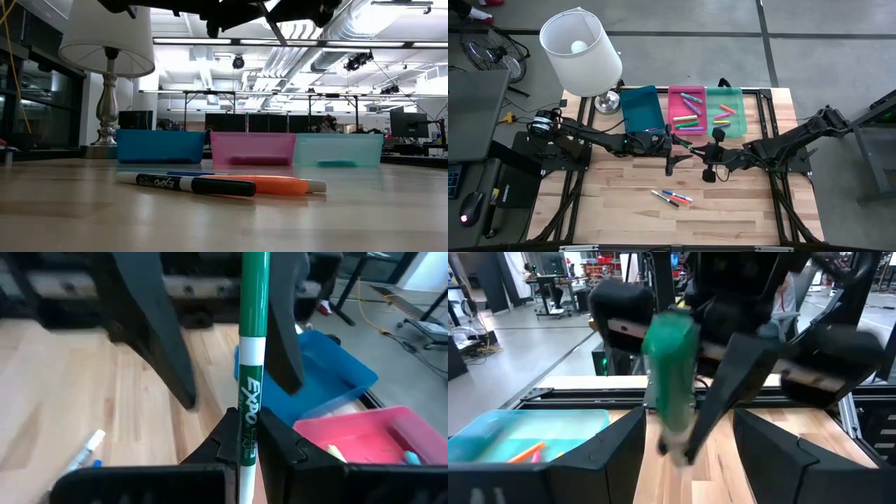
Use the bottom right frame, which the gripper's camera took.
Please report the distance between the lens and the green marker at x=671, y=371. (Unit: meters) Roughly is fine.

0.10 m

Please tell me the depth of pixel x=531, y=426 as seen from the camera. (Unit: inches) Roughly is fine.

19 in

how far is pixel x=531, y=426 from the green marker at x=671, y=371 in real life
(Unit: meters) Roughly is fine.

0.49 m

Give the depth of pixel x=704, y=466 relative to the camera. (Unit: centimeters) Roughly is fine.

39 cm

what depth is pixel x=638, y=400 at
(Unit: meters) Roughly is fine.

0.56 m

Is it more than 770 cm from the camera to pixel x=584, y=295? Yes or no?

no

